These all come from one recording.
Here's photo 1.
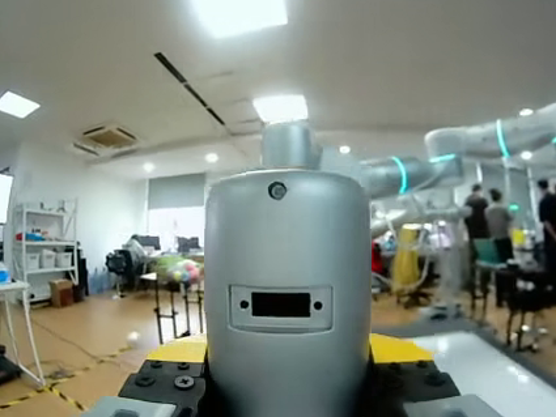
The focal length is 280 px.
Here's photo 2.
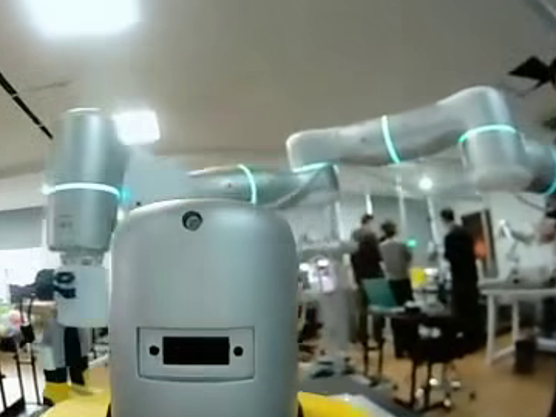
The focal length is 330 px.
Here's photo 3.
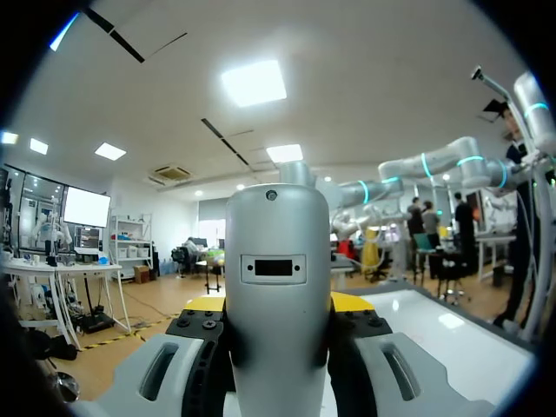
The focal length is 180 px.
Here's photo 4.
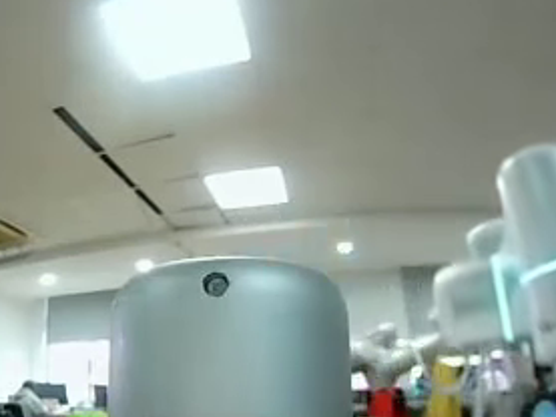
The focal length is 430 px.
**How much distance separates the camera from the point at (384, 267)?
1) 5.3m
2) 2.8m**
1) 5.3m

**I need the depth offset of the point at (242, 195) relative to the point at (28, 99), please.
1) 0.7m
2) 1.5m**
2) 1.5m

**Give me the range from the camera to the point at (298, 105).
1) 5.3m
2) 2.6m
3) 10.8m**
2) 2.6m

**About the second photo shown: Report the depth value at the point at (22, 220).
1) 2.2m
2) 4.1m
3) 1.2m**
2) 4.1m

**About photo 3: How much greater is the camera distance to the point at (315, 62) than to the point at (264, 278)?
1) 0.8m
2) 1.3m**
2) 1.3m

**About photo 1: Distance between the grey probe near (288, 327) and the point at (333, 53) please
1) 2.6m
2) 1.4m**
1) 2.6m

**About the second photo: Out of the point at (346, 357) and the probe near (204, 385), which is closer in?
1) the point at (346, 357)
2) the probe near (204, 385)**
2) the probe near (204, 385)

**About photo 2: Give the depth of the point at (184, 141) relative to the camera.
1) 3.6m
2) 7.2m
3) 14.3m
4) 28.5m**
1) 3.6m

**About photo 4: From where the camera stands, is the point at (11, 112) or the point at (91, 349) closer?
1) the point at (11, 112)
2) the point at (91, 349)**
1) the point at (11, 112)

